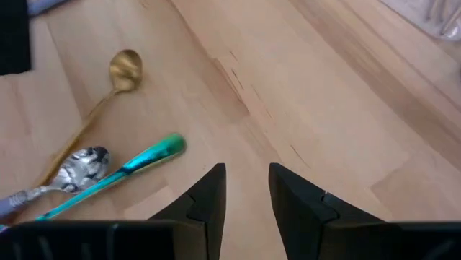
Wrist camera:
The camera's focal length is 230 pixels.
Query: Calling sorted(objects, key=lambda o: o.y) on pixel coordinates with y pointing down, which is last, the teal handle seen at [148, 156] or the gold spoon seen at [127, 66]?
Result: the teal handle
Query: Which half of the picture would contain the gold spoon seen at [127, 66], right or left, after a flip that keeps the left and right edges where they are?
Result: left
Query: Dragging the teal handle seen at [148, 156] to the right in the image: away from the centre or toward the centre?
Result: toward the centre
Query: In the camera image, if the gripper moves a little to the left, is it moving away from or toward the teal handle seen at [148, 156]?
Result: toward
